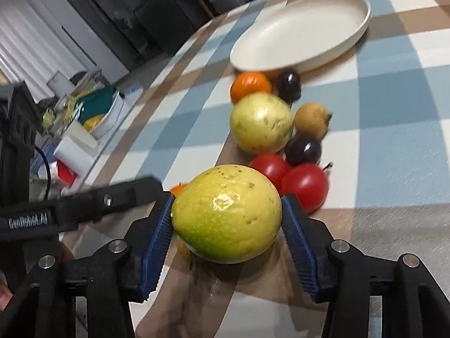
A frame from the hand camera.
<question>Which side is the cream plate at (309,32) on compared to the yellow-green fruit at (226,214) in the image, right or left?</question>
<answer>right</answer>
<question>Is a finger opening of 12 cm wide enough for the yellow-green fruit at (226,214)? Yes or no?</question>
<answer>Yes</answer>
<question>Which is it in the photo: is the yellow-green fruit at (226,214) up or down from the cream plate at (309,32)?</question>
<answer>down</answer>
<question>Taking the yellow-green fruit at (226,214) as the reference, is the cream plate at (309,32) farther or closer from the camera's point of view?</question>
<answer>farther</answer>
